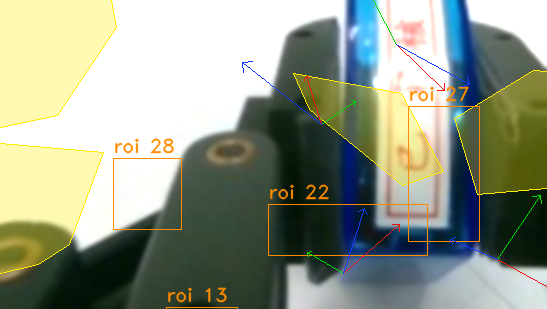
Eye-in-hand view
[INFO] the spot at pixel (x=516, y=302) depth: 12.4 cm.
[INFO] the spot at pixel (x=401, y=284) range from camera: 12.6 cm.
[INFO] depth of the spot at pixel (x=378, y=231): 8.8 cm.
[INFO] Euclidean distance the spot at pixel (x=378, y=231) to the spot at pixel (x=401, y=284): 4.3 cm.
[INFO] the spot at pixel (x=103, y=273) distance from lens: 7.6 cm.
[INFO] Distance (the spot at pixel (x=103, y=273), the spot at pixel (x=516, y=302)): 9.2 cm.
